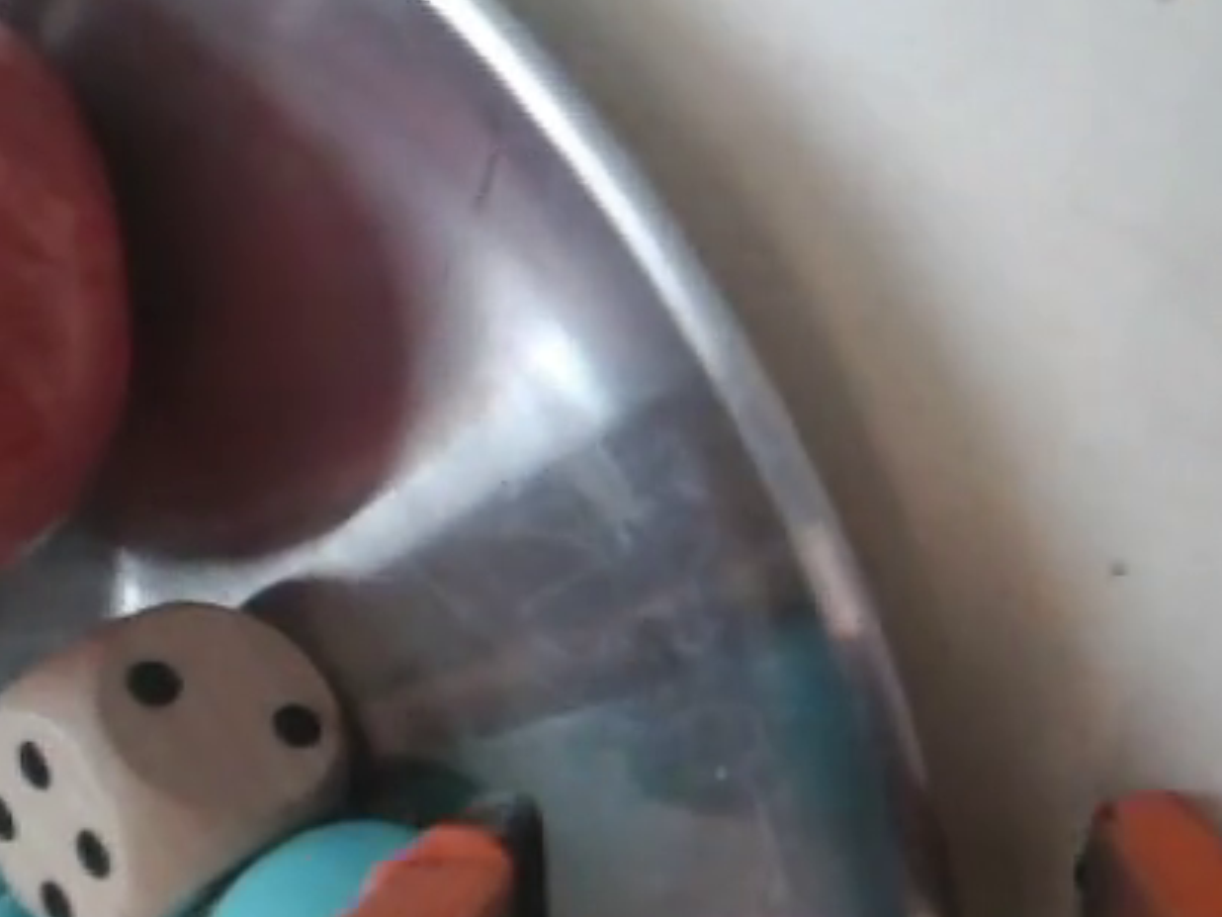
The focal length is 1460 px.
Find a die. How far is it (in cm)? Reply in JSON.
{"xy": [176, 740], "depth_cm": 14.3}
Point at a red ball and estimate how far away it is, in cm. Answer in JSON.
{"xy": [7, 301], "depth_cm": 13.7}
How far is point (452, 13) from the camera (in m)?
0.124
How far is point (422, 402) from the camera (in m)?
0.140
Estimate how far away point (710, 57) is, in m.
0.123
